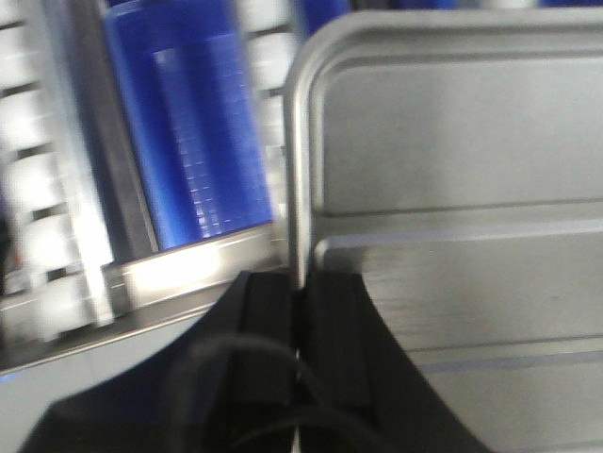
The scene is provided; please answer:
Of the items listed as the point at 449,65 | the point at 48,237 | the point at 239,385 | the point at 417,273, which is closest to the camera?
the point at 239,385

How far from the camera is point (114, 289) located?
0.27 metres

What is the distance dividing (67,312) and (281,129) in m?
0.16

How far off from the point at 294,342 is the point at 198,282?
197 mm

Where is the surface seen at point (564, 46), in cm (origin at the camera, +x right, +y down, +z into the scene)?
(6.1, -3.5, 10.4)

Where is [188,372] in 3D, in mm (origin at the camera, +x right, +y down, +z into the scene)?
(-15, 25, 70)

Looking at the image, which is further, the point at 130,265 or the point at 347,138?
the point at 130,265

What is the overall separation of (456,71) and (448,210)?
0.116 ft

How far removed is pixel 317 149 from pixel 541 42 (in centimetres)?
5.4

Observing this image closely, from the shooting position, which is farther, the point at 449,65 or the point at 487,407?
the point at 487,407

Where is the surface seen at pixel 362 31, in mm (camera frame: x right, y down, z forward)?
(15, -36, 98)

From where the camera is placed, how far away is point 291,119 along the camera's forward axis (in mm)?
106

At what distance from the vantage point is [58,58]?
27.4 centimetres

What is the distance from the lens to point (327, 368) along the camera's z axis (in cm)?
7.6

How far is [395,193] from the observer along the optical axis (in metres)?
0.12

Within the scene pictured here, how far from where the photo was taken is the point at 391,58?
0.339 feet

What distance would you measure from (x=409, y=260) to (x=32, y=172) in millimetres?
225

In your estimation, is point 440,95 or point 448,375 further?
point 448,375

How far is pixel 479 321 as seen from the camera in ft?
0.49

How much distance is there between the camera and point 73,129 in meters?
0.27

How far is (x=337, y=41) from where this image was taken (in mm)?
100

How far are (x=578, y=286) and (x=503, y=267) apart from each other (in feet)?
0.07

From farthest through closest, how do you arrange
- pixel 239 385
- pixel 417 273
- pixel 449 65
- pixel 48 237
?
1. pixel 48 237
2. pixel 417 273
3. pixel 449 65
4. pixel 239 385
